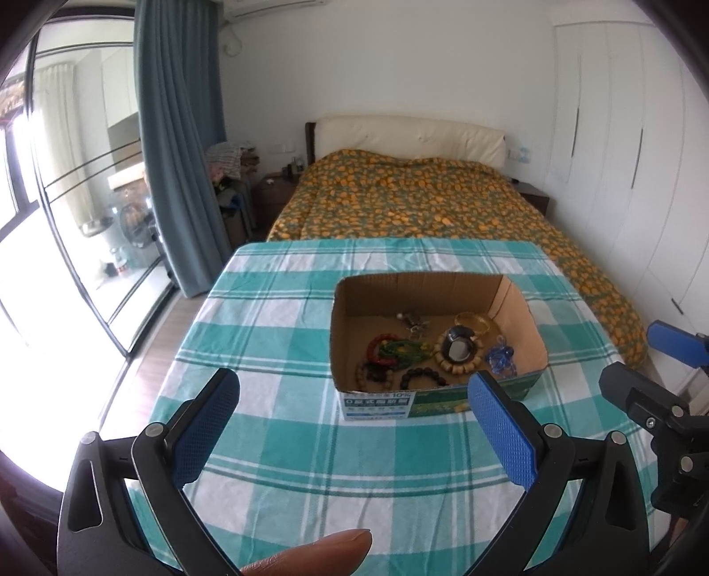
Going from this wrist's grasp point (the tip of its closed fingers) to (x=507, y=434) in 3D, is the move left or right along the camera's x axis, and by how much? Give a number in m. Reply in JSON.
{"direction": "right", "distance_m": 0.052}

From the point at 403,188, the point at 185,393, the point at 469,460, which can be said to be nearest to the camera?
the point at 469,460

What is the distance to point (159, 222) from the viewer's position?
1338mm

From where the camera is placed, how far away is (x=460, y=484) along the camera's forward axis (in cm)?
25.6

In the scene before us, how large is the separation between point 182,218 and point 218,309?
4.263 ft

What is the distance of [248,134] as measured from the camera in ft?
6.804

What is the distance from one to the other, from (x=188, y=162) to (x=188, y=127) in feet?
0.814

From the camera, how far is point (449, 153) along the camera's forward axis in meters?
1.968

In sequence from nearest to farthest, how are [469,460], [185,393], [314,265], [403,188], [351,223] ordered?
[469,460] → [185,393] → [314,265] → [351,223] → [403,188]

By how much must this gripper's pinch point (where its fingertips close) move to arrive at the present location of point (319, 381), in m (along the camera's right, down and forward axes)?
(-0.047, 0.096, 0.259)

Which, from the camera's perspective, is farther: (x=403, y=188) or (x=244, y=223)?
(x=244, y=223)

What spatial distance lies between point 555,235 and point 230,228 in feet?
7.674

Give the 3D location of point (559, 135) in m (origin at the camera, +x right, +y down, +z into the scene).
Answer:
(2.030, -1.547, 1.761)

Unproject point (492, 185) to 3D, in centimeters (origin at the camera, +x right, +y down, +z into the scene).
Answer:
(112.0, -85.5, 184.9)

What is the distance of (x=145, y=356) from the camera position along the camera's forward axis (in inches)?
52.43

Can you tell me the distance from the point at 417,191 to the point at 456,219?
0.453 m

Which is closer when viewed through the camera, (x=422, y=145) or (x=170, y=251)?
(x=170, y=251)

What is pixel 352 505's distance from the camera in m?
0.249

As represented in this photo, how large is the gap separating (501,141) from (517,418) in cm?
260.6

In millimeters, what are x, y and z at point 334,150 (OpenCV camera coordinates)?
(-144, -1171, 2031)

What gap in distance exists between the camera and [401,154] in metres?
1.993

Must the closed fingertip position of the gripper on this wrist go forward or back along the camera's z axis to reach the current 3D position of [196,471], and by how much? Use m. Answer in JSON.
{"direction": "back", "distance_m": 0.066}

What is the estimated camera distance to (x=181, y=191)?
1.359 metres

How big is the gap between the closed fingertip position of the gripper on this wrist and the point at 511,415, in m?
0.078

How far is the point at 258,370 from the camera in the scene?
0.404 m

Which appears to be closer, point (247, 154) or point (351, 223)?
point (351, 223)

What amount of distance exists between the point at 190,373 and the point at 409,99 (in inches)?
95.47
